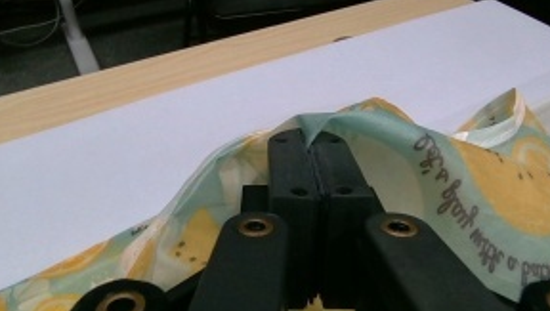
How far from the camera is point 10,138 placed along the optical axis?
0.345 m

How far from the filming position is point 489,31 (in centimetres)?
49.2

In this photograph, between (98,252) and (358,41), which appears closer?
(98,252)

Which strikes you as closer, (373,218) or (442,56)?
(373,218)

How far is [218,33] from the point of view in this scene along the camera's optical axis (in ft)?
3.445

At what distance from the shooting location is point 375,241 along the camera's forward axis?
0.233 ft

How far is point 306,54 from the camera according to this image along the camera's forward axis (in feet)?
1.431

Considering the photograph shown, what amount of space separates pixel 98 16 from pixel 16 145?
1621 mm

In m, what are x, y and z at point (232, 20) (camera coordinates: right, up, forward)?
(-0.105, 0.332, 1.022)

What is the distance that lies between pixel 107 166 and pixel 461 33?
0.412 m

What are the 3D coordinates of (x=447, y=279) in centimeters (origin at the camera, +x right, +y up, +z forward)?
(2.6, -1.9, 6.1)

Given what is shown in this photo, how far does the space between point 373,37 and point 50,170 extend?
1.152 ft

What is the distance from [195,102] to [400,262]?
0.322 meters

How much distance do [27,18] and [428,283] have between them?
1963mm

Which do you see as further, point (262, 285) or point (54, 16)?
point (54, 16)

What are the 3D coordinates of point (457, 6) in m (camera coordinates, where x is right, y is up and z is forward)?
(0.253, 0.206, 0.576)

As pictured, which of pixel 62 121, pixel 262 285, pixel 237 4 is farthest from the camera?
pixel 237 4

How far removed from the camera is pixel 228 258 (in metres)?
0.066

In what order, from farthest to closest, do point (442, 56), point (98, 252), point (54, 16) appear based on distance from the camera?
1. point (54, 16)
2. point (442, 56)
3. point (98, 252)

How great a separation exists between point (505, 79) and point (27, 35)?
1.702 m

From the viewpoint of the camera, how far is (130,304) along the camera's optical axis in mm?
63

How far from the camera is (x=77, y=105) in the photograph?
0.381m

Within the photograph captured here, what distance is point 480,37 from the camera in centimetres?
48.1
